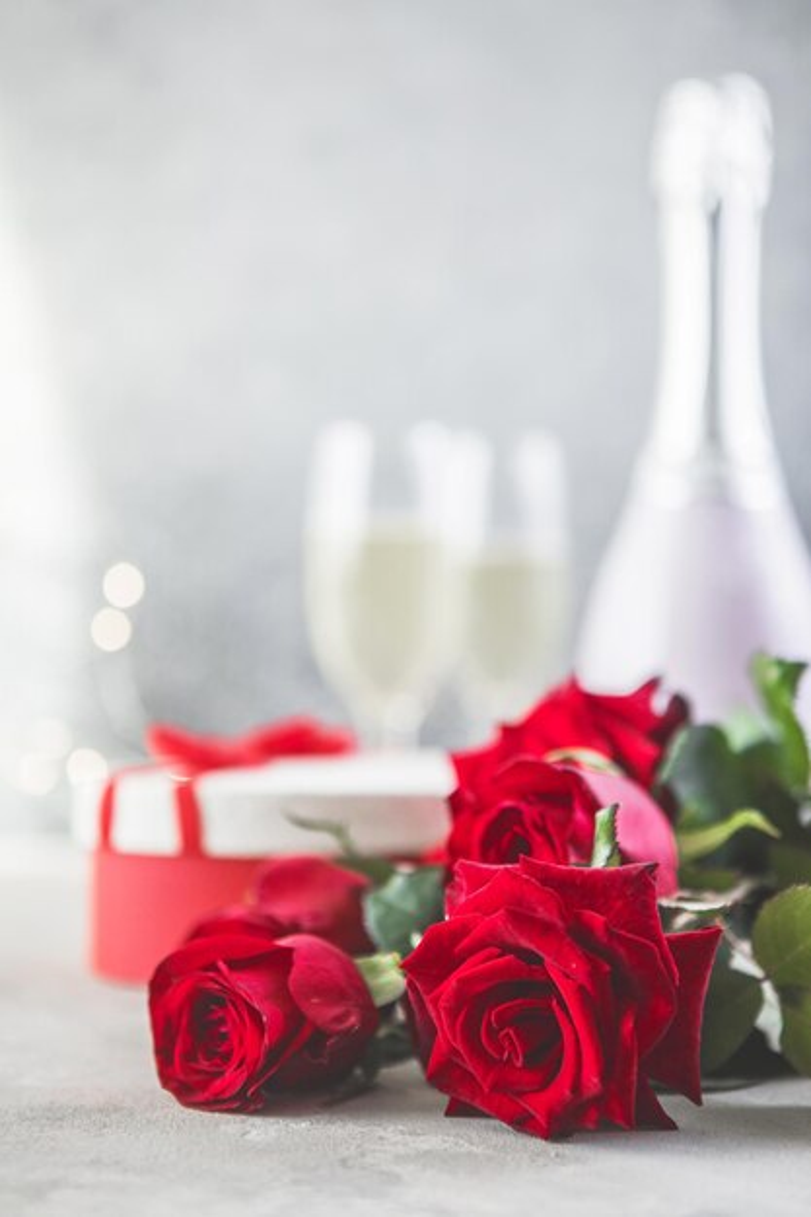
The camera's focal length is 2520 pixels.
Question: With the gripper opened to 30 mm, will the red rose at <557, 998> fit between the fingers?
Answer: nope

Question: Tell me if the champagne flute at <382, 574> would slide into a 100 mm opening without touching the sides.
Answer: yep

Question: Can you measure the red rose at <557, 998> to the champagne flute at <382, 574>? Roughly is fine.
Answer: 553 mm

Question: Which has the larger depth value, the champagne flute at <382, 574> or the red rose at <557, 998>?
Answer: the champagne flute

